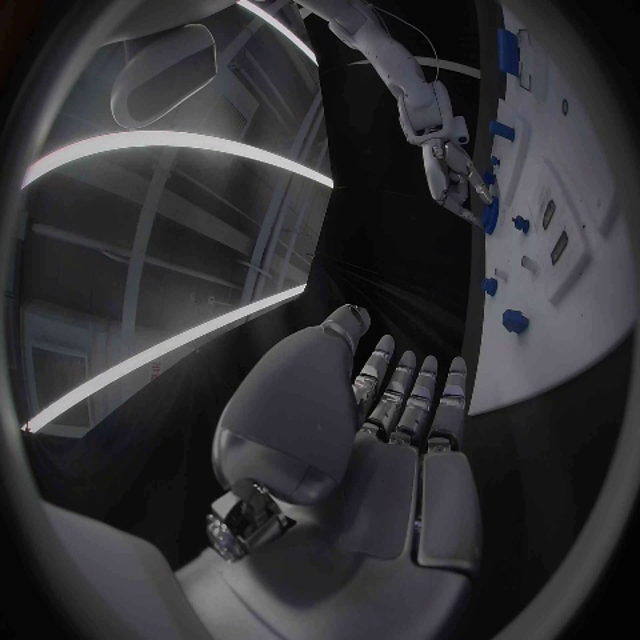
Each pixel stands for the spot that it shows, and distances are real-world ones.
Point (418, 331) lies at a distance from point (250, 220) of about 222.1 centimeters.
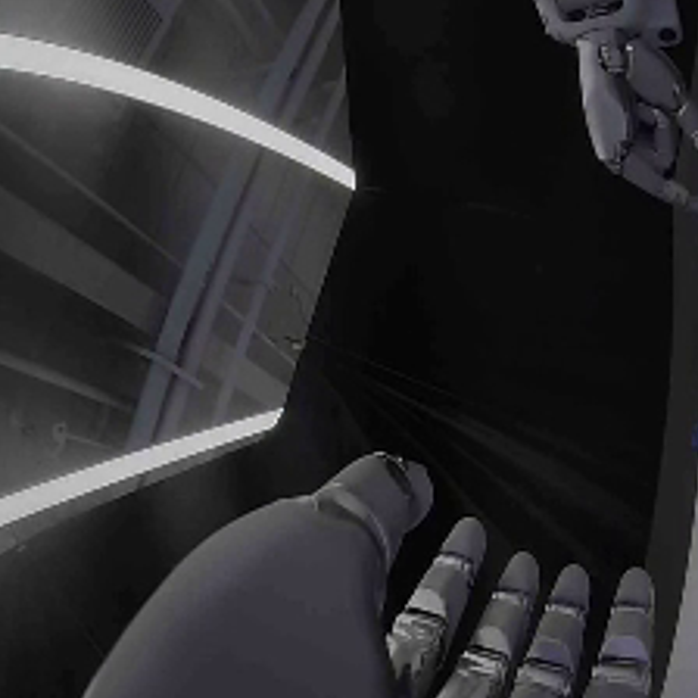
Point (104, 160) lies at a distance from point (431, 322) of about 178.3 centimeters.
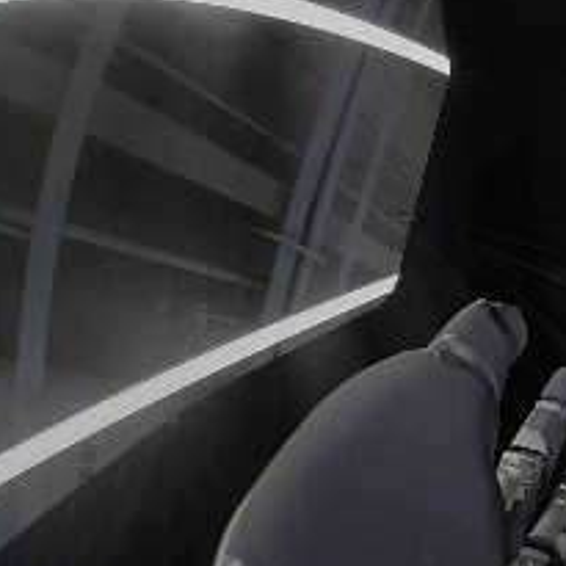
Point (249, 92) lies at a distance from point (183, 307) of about 109.8 centimeters.
